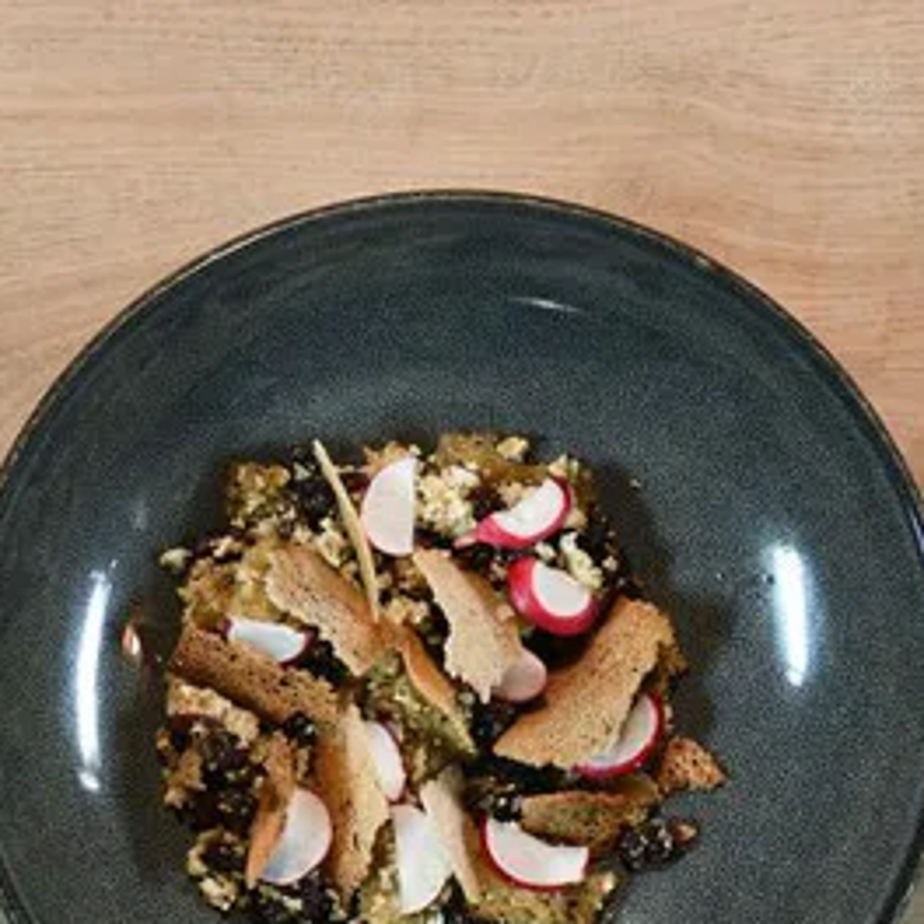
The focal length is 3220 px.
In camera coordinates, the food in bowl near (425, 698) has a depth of 840 mm.
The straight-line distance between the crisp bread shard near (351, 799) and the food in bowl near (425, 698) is 33 mm.
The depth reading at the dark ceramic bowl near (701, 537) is 860 mm.
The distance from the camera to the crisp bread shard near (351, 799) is 839 mm.
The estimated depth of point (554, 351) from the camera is 855 mm.
